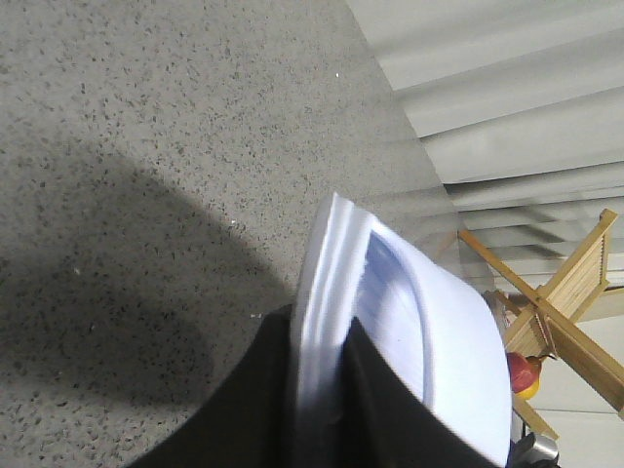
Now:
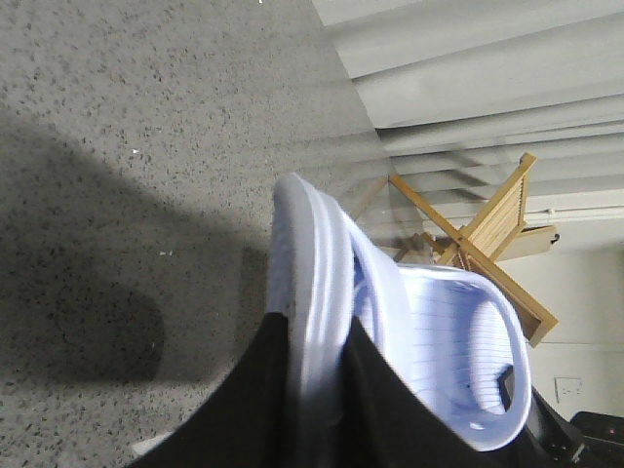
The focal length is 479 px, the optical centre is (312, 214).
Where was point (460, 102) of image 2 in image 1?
[532, 158]
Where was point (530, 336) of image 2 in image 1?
[620, 409]
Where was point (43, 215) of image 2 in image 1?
[159, 284]
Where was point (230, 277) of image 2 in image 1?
hidden
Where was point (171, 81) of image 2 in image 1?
[262, 156]
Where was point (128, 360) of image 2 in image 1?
hidden
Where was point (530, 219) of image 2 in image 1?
[613, 278]
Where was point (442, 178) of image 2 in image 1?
[514, 234]
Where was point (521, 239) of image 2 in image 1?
[604, 298]
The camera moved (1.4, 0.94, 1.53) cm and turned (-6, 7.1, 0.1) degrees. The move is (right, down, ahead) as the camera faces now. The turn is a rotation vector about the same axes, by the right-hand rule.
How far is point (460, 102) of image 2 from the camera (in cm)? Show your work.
In image 1: (532, 158)
Lens distortion: small
Corrected for the turn = (532, 158) rotated by (6, -7.1, -0.1) degrees = (467, 110)
Parallax in y = 110 - 102 = 8 px, too small to triangulate
Depth ~ 79.4 cm
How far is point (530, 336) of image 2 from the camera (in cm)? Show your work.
In image 1: (620, 409)
Lens distortion: small
Corrected for the turn = (620, 409) rotated by (6, -7.1, -0.1) degrees = (534, 342)
Parallax in y = 342 - 336 = 6 px, too small to triangulate
Depth ~ 97.8 cm
